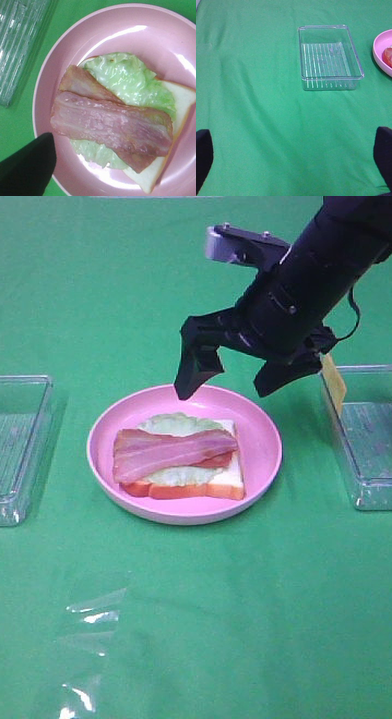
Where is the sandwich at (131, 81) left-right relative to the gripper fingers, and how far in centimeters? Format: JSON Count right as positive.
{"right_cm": 0.6}
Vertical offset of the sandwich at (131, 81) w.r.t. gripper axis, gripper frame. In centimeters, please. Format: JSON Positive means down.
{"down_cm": -0.9}
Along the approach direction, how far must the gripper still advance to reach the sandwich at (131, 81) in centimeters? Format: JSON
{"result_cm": 9.0}
